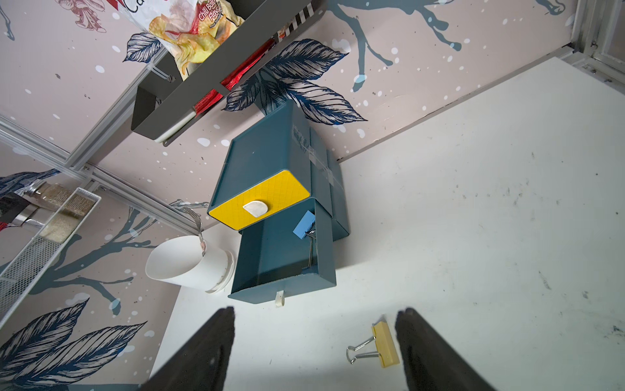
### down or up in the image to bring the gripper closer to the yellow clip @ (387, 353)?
down

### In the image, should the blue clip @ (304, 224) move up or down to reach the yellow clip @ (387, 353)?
down

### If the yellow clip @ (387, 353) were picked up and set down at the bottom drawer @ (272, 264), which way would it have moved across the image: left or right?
left

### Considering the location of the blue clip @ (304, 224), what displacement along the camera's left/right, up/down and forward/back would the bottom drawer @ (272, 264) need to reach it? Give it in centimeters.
right by 6.7, up by 7.7 and back by 1.5

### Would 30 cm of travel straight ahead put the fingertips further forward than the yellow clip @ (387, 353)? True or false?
true

